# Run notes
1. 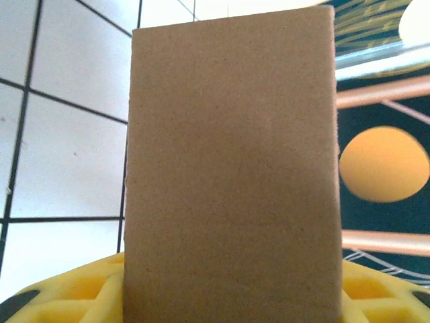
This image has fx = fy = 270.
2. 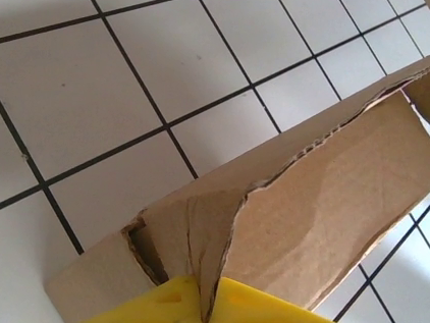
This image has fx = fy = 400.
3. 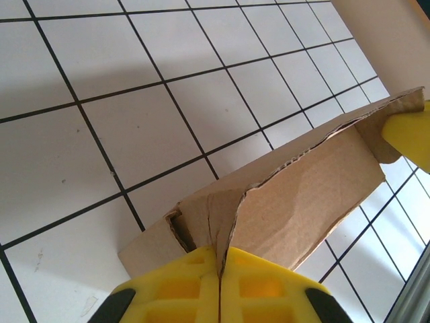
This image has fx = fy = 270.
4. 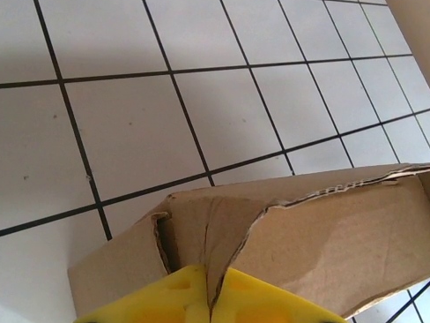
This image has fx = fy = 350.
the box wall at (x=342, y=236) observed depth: 154 mm
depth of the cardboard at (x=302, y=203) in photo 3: 151 mm
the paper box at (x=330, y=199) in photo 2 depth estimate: 149 mm
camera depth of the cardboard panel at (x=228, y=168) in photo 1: 61 mm
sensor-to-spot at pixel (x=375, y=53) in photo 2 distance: 481 mm
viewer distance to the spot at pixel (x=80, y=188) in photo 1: 237 mm
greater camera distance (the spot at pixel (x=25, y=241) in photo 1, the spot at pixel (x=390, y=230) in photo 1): the spot at pixel (x=390, y=230) in photo 1
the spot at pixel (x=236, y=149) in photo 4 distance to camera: 333 mm
